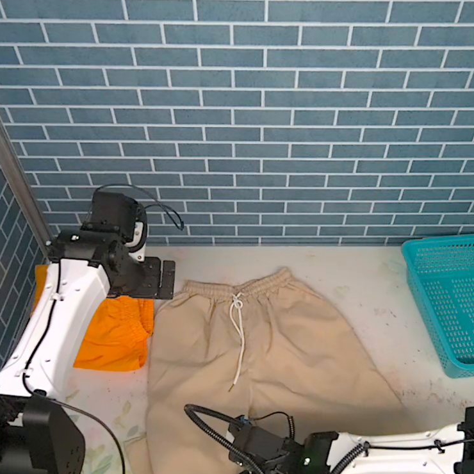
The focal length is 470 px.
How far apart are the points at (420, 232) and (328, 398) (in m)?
0.572
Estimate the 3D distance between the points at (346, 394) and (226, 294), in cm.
36.0
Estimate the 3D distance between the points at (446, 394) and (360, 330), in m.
0.223
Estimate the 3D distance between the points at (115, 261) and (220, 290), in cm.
51.8
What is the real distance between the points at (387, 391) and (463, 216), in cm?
53.9
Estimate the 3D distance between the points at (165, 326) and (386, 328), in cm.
50.5
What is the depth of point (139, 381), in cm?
99.1
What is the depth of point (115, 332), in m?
1.031
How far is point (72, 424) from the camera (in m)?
0.502
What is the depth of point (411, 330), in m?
1.085
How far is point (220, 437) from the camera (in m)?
0.637
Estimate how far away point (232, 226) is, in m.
1.245
